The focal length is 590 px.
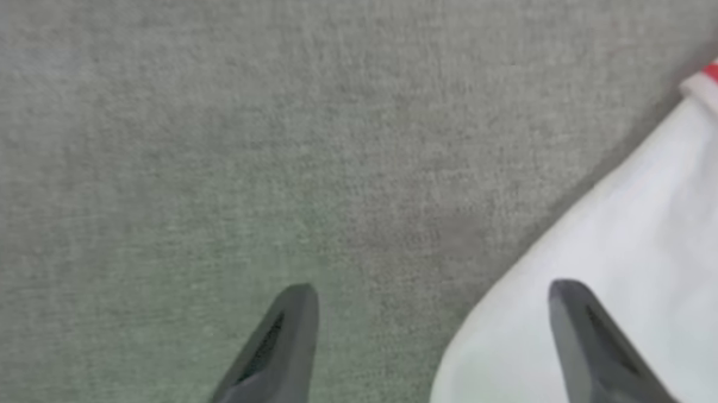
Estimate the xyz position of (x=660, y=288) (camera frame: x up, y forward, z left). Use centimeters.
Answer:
(-2.0, 12.3, -6.7)

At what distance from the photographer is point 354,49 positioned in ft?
0.435

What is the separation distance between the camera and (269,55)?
0.440 ft

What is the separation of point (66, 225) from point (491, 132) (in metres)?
0.095

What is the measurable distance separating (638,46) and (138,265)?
0.122 metres

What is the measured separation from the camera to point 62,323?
0.135 meters

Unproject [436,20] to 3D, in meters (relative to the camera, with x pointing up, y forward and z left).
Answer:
(0.041, 0.131, -0.017)

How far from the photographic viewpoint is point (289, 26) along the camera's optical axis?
0.134 metres

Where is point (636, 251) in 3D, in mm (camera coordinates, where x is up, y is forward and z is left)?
(-11, 123, -61)

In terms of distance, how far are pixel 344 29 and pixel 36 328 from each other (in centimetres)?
9.4

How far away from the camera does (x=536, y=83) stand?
12.9 cm

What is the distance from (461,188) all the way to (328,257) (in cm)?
3.3

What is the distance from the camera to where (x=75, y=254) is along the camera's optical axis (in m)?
0.135

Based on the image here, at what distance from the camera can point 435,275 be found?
0.419 feet

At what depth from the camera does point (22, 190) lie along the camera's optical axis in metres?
0.138

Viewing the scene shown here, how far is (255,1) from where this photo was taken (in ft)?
0.445

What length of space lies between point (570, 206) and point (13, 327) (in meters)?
0.125

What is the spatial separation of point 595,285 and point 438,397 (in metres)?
0.042
